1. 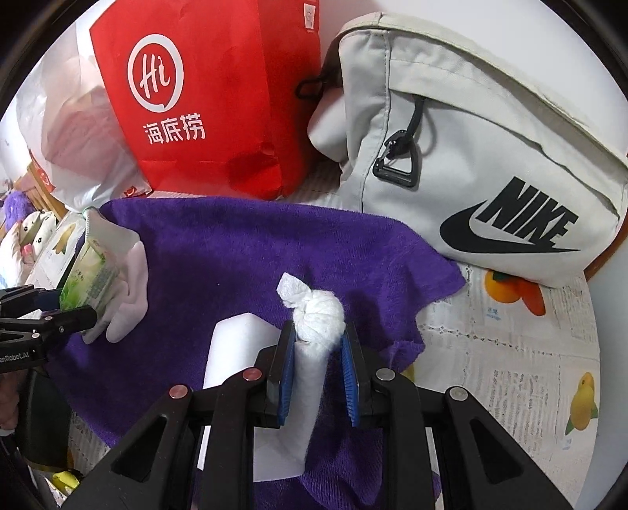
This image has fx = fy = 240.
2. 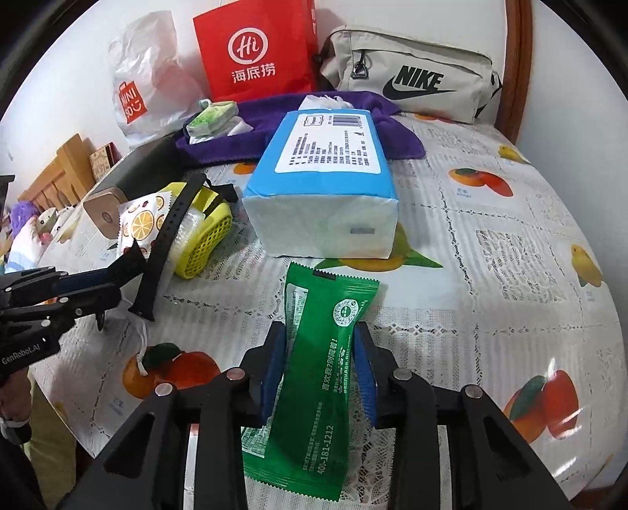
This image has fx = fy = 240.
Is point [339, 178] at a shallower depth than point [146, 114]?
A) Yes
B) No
A
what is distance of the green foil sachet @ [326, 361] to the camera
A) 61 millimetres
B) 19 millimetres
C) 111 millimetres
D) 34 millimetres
C
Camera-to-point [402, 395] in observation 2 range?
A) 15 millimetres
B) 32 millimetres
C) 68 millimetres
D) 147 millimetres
C
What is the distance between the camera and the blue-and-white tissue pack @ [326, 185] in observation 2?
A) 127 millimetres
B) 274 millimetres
A
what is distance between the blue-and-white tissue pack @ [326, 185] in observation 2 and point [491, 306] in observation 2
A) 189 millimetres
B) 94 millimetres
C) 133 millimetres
C
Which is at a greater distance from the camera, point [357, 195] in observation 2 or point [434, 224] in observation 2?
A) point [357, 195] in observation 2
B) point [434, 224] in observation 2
B
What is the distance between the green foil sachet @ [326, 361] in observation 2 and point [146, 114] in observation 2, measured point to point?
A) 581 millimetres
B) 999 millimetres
A
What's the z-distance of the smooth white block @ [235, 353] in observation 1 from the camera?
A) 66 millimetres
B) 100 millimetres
B
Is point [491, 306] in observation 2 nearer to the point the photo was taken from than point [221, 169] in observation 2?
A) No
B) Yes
B
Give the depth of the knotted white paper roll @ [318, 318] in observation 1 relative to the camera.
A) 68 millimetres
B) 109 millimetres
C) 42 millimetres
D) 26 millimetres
B
